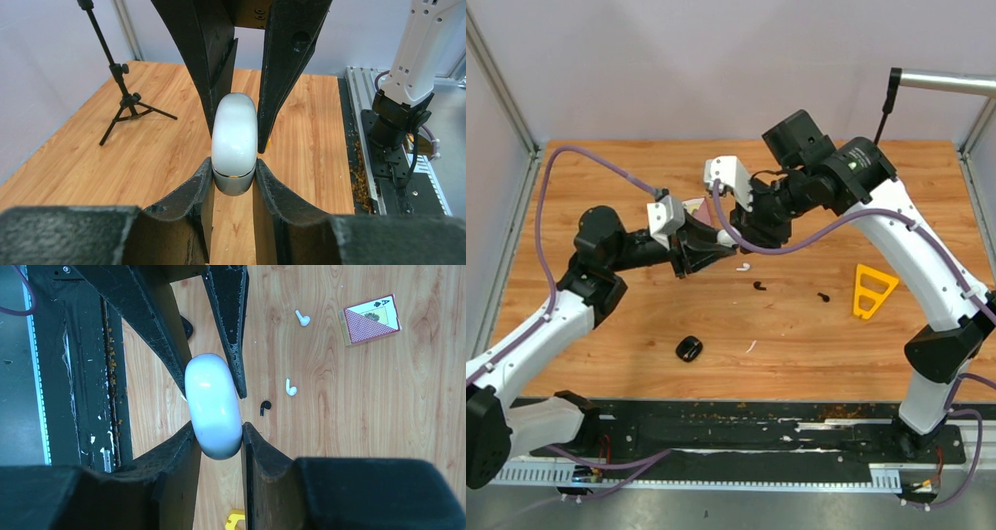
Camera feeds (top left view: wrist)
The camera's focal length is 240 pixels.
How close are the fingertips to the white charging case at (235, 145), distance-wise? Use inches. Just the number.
1.7
